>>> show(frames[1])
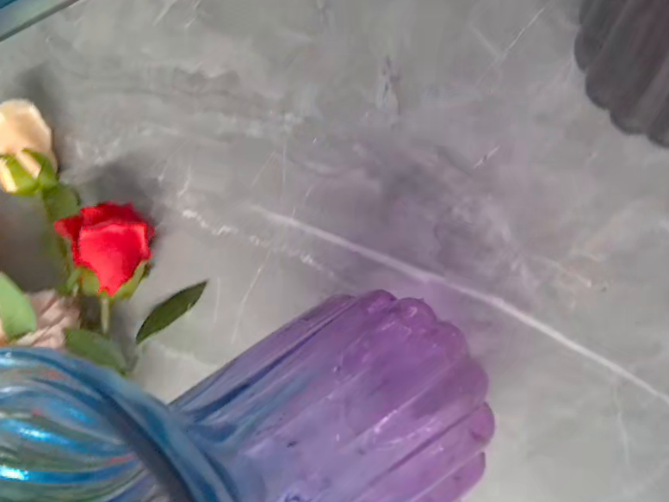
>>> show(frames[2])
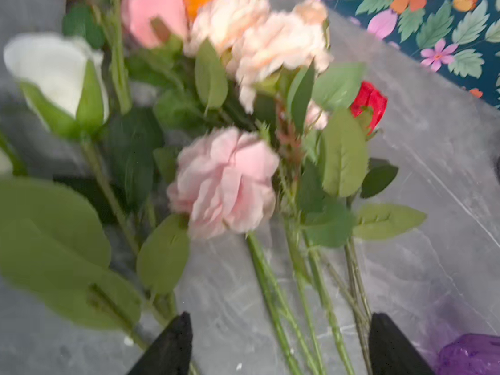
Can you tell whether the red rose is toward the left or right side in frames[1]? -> left
